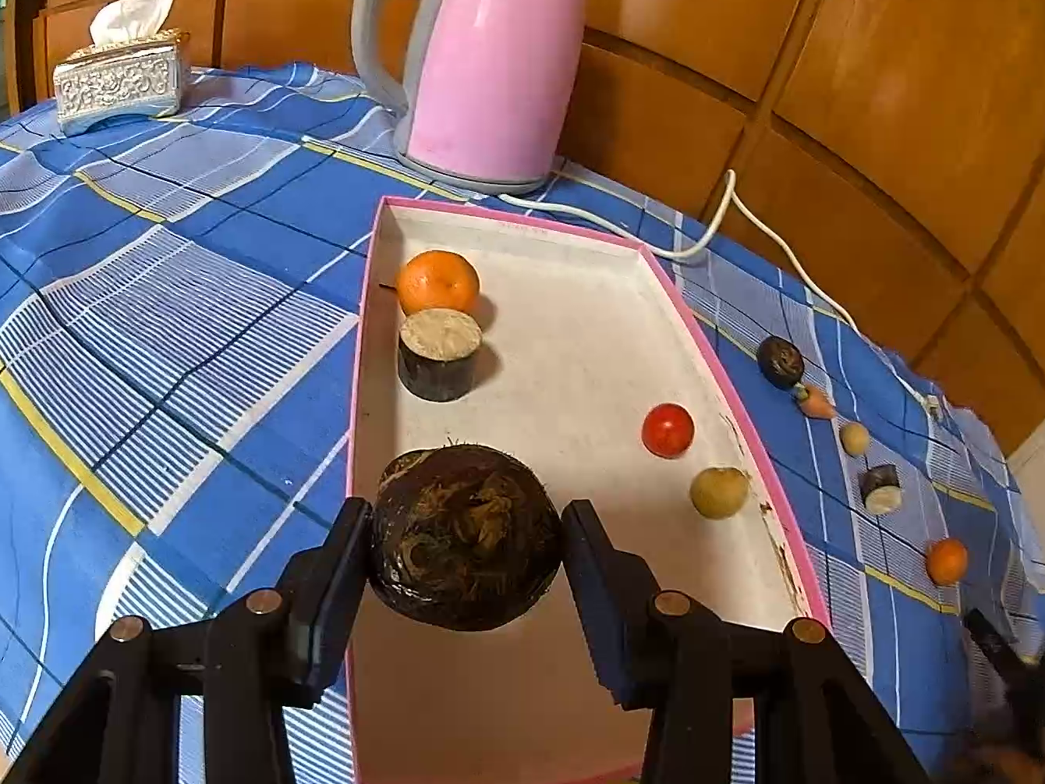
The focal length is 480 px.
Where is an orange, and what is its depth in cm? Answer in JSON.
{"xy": [432, 277], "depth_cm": 22.3}
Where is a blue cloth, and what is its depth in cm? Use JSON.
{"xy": [120, 316], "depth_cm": 20.8}
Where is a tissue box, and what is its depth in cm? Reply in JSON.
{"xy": [142, 73], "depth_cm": 37.0}
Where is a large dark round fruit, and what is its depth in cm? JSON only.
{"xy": [467, 527], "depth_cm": 9.6}
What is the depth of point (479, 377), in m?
0.233
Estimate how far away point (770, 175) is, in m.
0.427
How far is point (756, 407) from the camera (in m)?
0.284
